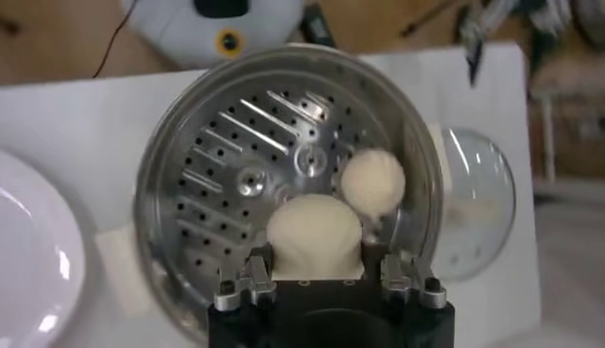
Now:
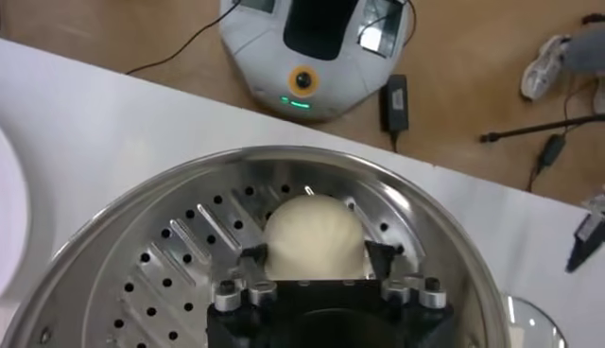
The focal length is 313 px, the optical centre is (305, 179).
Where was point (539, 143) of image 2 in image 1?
[450, 18]
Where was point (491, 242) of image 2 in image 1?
[422, 99]
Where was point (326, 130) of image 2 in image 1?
hidden
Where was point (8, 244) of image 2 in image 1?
[71, 239]
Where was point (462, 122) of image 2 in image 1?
[382, 26]
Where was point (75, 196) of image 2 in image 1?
[100, 188]
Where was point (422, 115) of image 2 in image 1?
[346, 34]
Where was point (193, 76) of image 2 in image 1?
hidden
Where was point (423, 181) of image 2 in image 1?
hidden
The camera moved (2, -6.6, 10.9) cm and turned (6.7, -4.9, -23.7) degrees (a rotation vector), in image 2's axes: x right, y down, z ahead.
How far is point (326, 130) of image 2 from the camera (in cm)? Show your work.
Match in image 1: hidden, so can't triangulate
Estimated depth ≈ 116.0 cm
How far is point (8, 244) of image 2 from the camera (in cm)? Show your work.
Match in image 1: (71, 239)
Lens distortion: small
Corrected for the turn = (71, 239) rotated by (-6.7, 4.9, 23.7) degrees = (96, 182)
Parallax in x = 96 − 8 = 88 px
Pixels from centre = 96 − 305 = -209 px
Depth = (focal length × move right − pixels from centre × move ahead) / parallax = (313 × 2 − (-209) × 10.9) / 88 = (626 − (-2278.1)) / 88 = 2904.1 / 88 = 33.0 cm
